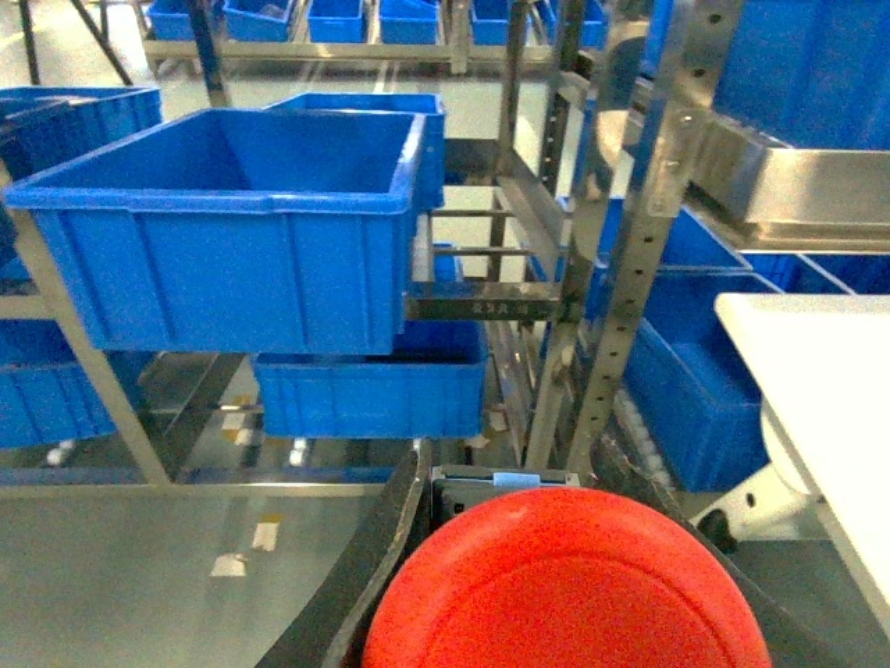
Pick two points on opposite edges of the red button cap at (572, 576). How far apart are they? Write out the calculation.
Real size ≈ 3.8 cm
Endpoints: (395, 576), (730, 576)
Size in the image = 730 − 395 = 335 px
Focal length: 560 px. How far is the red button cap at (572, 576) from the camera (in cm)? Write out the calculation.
Depth = focal length × real size ÷ size in the image = 560 × 3.8 ÷ 335 = 6.4 cm
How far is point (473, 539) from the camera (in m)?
0.065
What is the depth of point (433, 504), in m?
0.104
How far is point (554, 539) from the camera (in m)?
0.064
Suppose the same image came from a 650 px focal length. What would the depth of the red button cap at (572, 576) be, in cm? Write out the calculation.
Depth = focal length × real size ÷ size in the image = 650 × 3.8 ÷ 335 = 7.4 cm
